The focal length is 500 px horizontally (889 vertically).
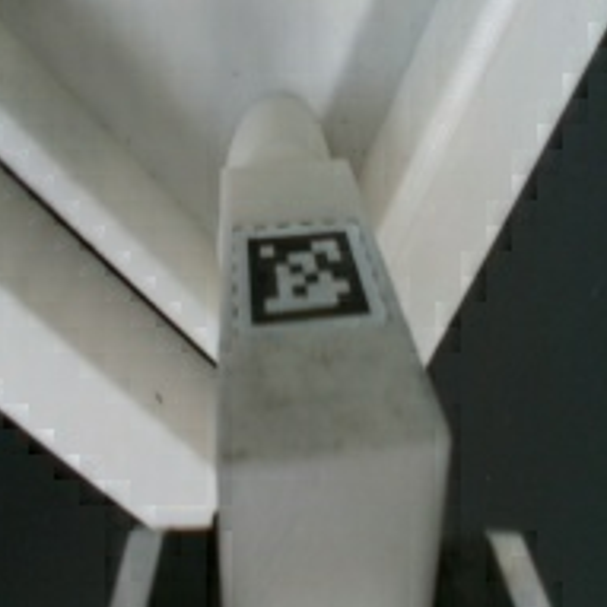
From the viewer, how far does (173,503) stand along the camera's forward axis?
147mm

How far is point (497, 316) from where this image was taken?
17.7 centimetres

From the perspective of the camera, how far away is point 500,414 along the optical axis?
18.9cm

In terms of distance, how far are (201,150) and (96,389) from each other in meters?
0.048

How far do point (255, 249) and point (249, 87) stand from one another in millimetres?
57

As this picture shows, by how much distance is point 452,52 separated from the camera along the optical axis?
0.125 metres

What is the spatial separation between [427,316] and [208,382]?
0.067 meters

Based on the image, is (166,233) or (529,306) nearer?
(166,233)

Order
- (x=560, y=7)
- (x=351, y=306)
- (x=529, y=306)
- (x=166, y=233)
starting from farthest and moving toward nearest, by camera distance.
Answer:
(x=529, y=306)
(x=166, y=233)
(x=560, y=7)
(x=351, y=306)

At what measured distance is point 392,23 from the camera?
0.144m

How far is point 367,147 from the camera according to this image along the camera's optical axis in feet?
0.501

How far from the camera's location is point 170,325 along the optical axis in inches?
6.03

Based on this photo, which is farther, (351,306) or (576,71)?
(576,71)

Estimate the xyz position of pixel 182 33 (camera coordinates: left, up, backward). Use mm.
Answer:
(34, 42, -138)

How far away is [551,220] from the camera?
0.169 m

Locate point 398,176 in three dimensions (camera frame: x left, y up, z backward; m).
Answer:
(-0.025, 0.019, -0.131)

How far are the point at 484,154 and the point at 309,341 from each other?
0.258ft

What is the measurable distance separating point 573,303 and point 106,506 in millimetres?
172

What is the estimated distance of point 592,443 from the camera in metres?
0.198

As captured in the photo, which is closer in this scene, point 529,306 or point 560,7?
point 560,7

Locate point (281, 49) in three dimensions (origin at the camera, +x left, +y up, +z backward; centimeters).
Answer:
(0.6, 4.1, -14.2)

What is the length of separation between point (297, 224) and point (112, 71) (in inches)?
2.73

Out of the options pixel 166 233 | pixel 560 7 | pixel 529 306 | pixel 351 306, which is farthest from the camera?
pixel 529 306
